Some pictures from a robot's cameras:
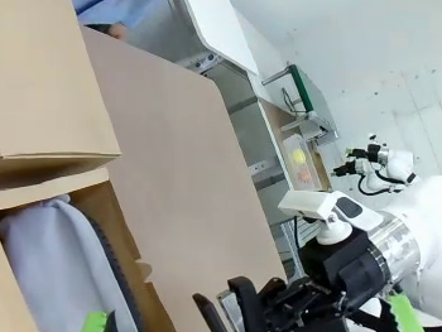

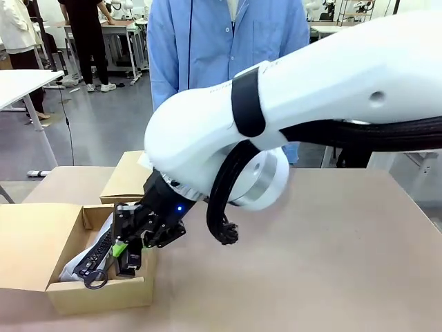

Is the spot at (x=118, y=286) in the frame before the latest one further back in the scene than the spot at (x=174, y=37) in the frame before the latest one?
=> Nope.
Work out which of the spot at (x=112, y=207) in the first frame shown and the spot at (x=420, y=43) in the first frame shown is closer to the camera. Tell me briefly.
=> The closer one is the spot at (x=112, y=207) in the first frame shown.
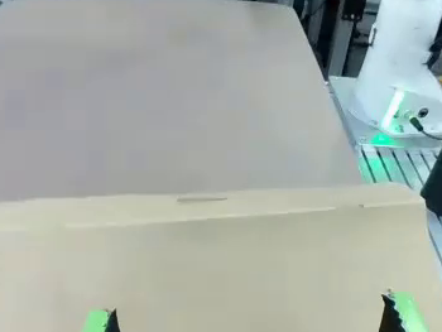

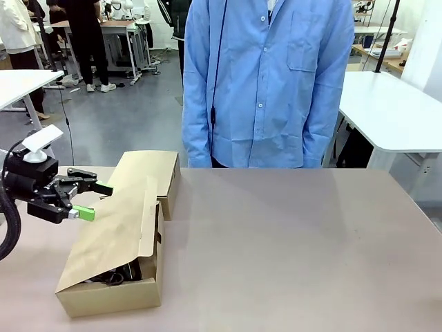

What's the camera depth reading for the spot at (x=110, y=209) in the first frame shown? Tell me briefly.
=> About 0.49 m from the camera.
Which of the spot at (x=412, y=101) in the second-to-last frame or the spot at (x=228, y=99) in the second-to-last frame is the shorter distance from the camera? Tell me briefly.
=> It's the spot at (x=228, y=99) in the second-to-last frame.
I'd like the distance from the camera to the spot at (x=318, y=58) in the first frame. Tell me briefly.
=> The spot at (x=318, y=58) in the first frame sits about 3.37 m away.
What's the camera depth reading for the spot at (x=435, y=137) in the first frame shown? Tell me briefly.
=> Close to 3.07 m.
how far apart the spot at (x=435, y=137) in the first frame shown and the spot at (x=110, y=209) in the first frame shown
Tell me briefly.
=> Roughly 3.09 m.
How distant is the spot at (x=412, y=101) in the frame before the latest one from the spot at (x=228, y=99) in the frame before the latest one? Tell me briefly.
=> About 0.38 m, straight-line.
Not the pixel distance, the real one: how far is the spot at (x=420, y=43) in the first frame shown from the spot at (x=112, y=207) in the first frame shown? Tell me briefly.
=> Roughly 3.25 m in a straight line.
